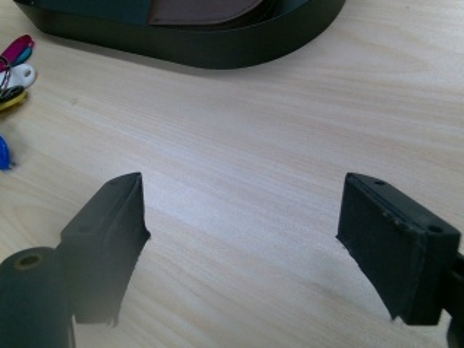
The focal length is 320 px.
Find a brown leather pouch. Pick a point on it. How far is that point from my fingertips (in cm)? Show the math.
Where the fingertips would meet: at (239, 192), depth ≈ 11.2 cm
Brown leather pouch: at (205, 15), depth ≈ 18.8 cm
Forward = object depth - fingertip depth = 18.8 - 11.2 = 7.6 cm
Right of the fingertips ≈ -1.4 cm
Down from the fingertips ≈ -10.2 cm
Straight-line distance = sqrt(forward^2 + right^2 + down^2) = sqrt(7.6^2 + (-1.4)^2 + (-10.2)^2) = 12.8 cm
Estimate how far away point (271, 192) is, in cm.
16.0
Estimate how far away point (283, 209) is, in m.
0.154
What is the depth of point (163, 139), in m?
0.190
